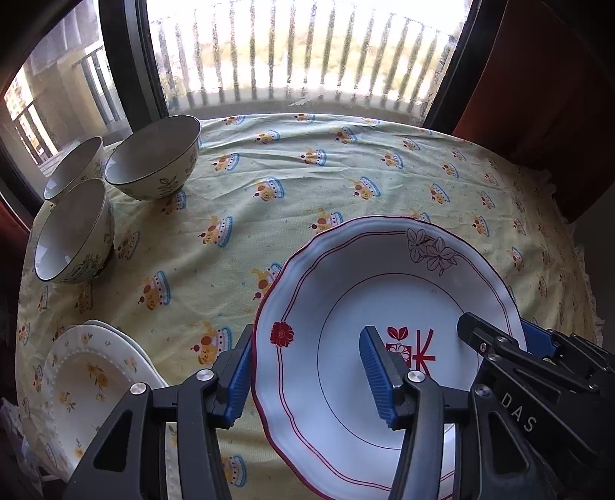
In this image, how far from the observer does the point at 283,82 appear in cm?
146.4

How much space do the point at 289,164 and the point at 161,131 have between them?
17.9cm

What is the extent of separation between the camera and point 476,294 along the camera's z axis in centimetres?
12.9

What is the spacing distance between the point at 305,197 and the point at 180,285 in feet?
0.53

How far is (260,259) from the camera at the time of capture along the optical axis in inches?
8.67

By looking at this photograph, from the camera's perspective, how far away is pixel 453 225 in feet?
0.87

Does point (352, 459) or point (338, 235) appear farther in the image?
point (338, 235)

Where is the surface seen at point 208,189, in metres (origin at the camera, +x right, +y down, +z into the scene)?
(-0.120, -0.094, 0.252)

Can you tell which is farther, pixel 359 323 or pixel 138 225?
pixel 138 225

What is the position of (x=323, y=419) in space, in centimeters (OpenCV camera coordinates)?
(0.7, 7.4, 10.0)

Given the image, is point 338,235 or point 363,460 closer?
point 363,460

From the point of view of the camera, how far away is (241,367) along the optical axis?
0.08m

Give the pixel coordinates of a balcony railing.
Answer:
(300, 58)

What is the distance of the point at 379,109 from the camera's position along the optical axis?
1.69 m

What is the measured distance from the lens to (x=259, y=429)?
0.16m

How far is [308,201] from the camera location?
0.835ft

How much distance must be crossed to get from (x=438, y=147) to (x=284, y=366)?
0.44m

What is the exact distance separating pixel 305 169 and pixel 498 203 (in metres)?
0.34
